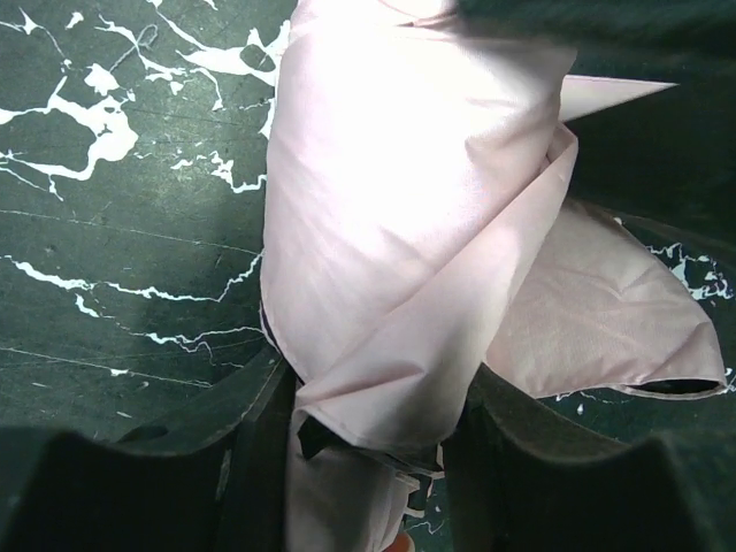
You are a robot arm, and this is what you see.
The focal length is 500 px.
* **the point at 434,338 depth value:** 0.10 meters.
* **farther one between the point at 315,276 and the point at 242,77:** The point at 242,77.
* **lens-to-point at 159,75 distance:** 0.14 meters.
